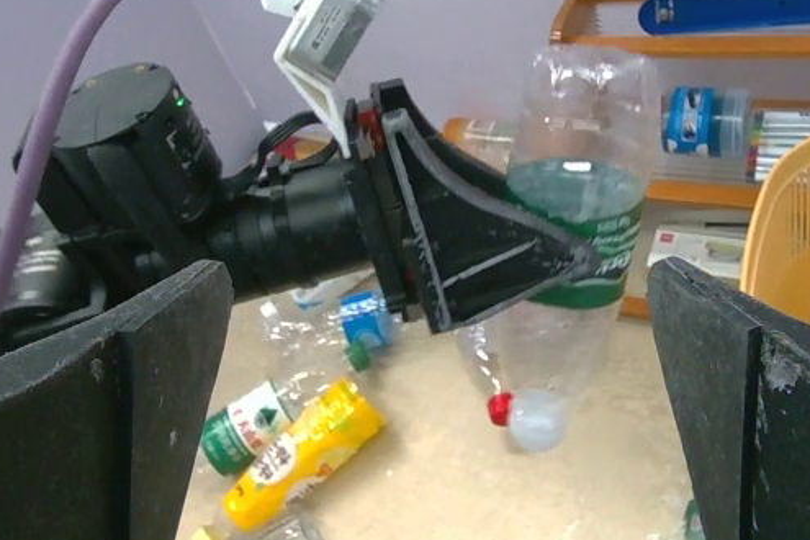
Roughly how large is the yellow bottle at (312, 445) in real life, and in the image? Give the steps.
Actual size ~ 17.3 cm
Endpoints: (229, 520), (366, 398)
Size in the image = sqrt((366 - 229)**2 + (520 - 398)**2) = 183 px
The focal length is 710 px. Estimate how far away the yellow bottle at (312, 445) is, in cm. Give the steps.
Distance from the camera = focal length * actual size / size in the image = 710 * 17.3 / 183 = 67.1 cm
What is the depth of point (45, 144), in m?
0.270
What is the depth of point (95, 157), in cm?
27.3
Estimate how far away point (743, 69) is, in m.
0.671
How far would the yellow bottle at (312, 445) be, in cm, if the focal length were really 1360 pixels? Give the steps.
Distance from the camera = focal length * actual size / size in the image = 1360 * 17.3 / 183 = 128.6 cm
